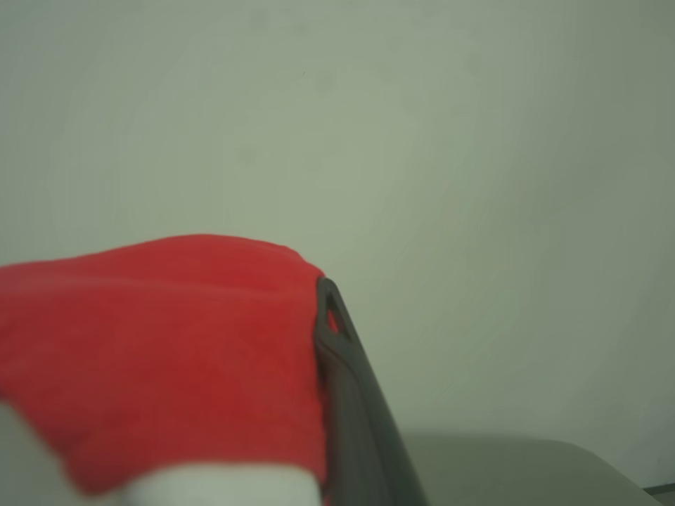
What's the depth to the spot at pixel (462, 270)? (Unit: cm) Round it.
54cm
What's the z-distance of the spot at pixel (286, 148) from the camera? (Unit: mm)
434mm
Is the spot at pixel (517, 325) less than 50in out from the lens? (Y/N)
Y
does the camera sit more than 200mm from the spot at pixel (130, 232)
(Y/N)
Y
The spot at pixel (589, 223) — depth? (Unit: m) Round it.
0.56m
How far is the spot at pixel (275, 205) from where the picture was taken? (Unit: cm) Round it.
45cm
